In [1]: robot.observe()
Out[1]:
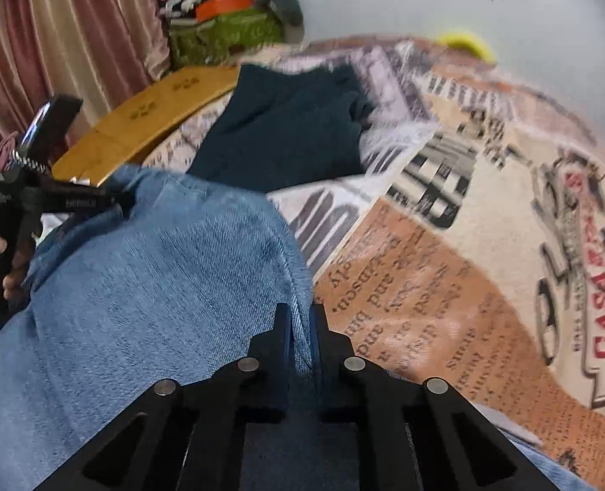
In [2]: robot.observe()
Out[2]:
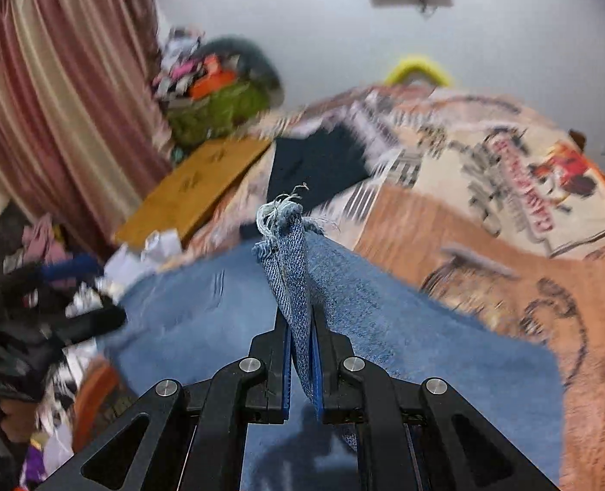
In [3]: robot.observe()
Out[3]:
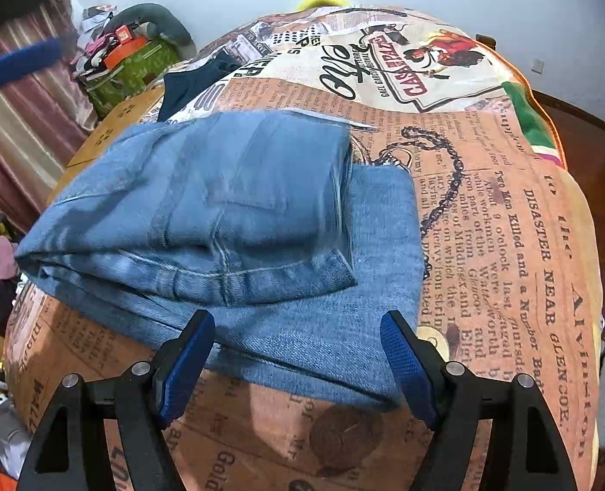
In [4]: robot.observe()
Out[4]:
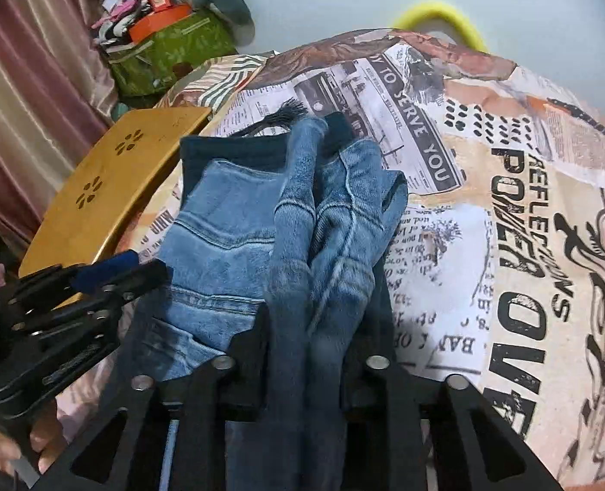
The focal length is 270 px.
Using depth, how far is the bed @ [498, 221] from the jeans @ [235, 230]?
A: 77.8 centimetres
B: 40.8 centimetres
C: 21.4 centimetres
C
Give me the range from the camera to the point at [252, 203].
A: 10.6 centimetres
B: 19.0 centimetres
B
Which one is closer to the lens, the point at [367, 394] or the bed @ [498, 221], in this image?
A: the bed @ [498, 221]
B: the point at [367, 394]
B
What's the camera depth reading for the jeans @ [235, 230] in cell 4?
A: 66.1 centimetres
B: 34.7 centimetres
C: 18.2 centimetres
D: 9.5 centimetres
C
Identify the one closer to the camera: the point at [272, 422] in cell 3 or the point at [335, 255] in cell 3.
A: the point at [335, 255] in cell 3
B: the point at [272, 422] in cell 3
B
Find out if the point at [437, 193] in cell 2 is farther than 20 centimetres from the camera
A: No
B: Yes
B
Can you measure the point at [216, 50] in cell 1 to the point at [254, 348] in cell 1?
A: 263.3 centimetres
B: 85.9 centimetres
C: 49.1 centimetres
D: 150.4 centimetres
D
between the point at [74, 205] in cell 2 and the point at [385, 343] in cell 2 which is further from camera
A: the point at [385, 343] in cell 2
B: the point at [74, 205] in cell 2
B
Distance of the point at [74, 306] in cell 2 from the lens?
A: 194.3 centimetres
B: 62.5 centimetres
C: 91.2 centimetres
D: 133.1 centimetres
B
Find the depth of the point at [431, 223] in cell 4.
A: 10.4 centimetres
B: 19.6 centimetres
B
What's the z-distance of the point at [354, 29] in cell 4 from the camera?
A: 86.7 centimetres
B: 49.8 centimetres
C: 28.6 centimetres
A
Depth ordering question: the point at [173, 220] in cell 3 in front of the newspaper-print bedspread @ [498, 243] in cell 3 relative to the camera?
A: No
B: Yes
B
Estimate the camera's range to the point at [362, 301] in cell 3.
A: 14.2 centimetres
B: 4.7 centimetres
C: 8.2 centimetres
A
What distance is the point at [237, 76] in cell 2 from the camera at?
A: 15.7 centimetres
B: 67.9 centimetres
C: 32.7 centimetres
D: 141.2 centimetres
D
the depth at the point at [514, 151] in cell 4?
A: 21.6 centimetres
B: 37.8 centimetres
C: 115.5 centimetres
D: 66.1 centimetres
A
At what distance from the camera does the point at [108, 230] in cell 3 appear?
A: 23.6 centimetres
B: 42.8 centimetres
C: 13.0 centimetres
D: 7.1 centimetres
C
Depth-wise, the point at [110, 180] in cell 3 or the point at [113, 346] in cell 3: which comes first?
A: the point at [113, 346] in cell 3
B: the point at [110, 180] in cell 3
A
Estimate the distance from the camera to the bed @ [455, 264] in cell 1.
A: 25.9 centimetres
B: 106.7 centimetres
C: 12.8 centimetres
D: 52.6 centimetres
C
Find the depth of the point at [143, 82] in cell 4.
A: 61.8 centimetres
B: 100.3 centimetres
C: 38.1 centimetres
B
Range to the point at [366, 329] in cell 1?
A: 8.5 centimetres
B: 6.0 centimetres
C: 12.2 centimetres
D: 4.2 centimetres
C
